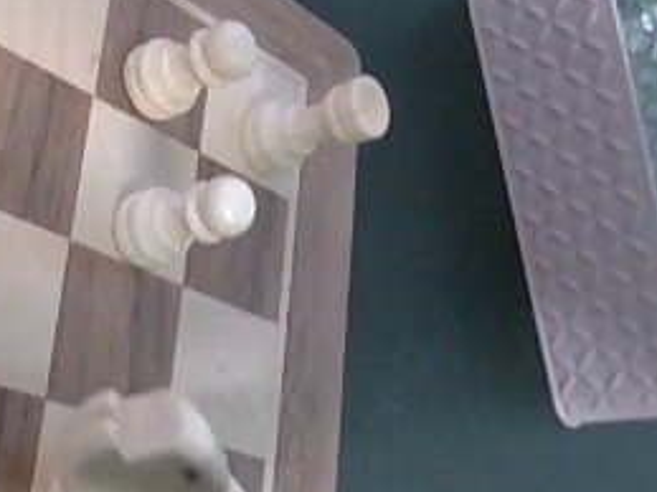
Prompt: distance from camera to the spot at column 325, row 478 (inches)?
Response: around 9.0 in

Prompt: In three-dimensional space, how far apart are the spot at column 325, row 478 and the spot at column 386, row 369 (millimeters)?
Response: around 73 mm

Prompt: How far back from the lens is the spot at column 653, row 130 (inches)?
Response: around 20.1 in

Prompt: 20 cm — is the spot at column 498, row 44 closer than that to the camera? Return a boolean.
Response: false

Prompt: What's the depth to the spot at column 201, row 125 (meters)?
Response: around 0.217 m

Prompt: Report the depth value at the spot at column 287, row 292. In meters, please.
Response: around 0.230 m

